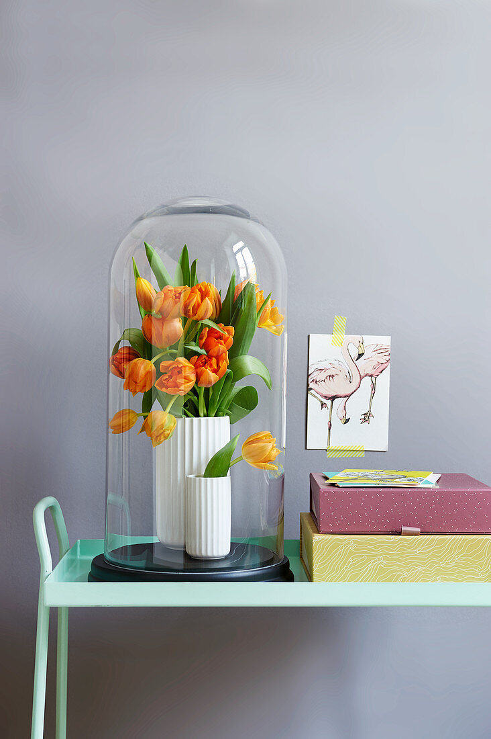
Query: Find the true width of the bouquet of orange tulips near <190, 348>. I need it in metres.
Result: 0.251 metres.
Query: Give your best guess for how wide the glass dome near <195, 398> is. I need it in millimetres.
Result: 241 millimetres.
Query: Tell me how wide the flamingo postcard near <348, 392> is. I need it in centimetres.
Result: 13.5 centimetres.
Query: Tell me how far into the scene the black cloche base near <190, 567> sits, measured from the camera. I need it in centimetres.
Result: 126.4 centimetres.
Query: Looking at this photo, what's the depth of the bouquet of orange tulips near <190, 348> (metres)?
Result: 1.292 metres.
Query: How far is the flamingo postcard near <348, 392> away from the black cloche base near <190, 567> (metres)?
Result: 0.495 metres.
